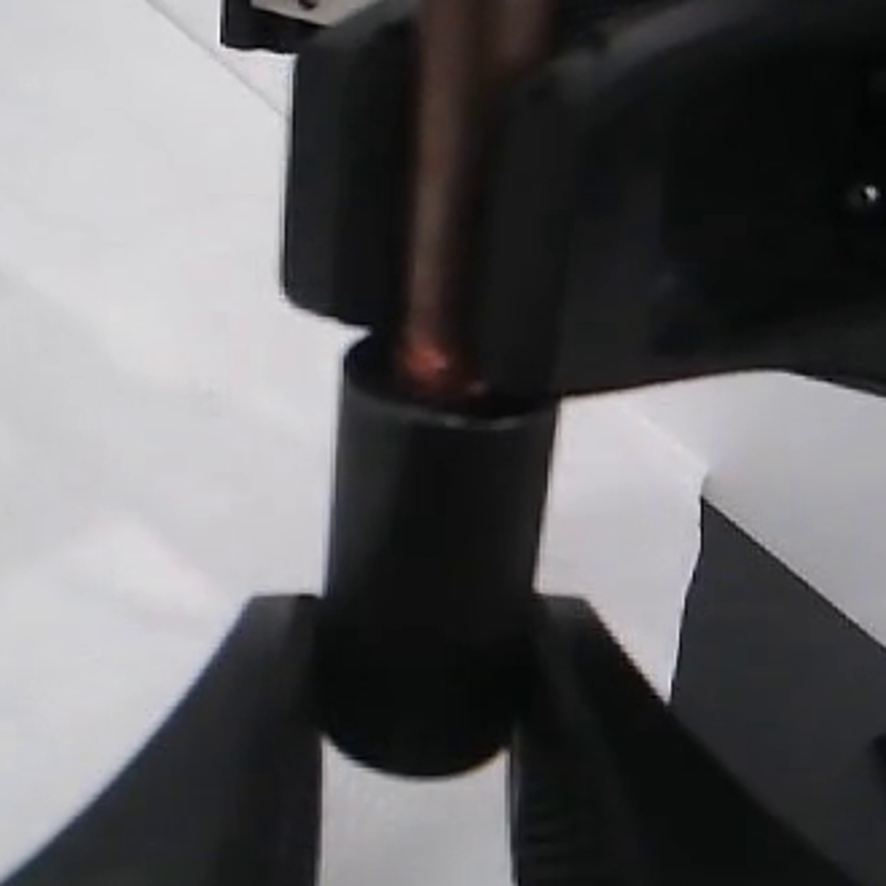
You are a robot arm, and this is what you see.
[INFO] width of the short black cylindrical sleeve: 16 millimetres
[INFO] the short black cylindrical sleeve depth: 100 millimetres
